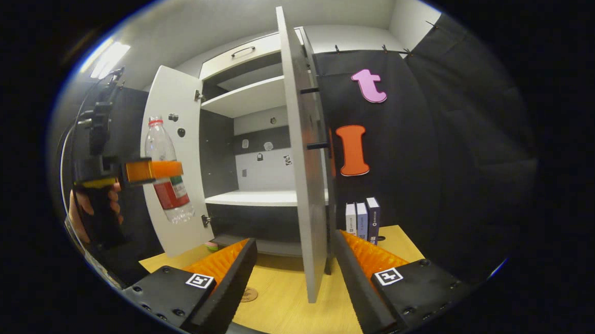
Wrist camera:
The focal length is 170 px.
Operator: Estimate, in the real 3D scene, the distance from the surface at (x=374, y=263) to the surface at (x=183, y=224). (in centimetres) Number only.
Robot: 62.3
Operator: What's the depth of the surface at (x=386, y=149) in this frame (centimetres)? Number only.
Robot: 82.5
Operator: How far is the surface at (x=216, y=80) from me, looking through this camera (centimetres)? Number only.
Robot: 60.5
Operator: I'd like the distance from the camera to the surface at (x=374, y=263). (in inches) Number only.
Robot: 3.2
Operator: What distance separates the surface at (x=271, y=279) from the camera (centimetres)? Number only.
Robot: 45.9
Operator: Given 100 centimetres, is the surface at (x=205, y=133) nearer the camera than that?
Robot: yes
